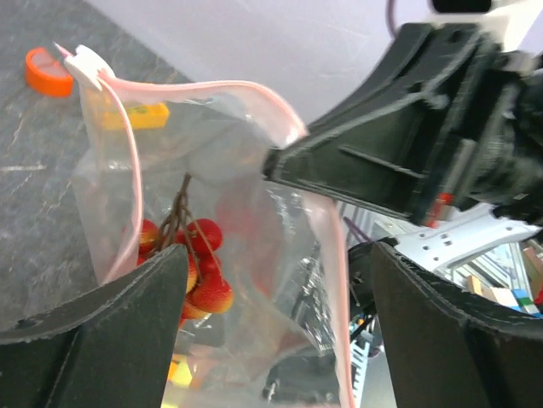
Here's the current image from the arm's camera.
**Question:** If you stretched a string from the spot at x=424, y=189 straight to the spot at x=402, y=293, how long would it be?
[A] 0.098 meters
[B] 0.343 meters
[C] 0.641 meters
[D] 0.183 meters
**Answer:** [A] 0.098 meters

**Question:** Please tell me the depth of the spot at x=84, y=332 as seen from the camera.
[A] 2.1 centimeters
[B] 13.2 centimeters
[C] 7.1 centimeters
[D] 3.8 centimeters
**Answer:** [C] 7.1 centimeters

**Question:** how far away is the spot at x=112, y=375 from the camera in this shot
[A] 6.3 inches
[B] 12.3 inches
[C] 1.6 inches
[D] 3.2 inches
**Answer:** [D] 3.2 inches

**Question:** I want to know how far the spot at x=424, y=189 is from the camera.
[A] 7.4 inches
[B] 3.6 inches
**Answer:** [A] 7.4 inches

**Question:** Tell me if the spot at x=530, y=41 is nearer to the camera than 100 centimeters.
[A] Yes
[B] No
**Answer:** [A] Yes

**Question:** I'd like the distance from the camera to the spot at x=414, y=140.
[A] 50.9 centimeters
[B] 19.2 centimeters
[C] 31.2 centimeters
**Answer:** [B] 19.2 centimeters

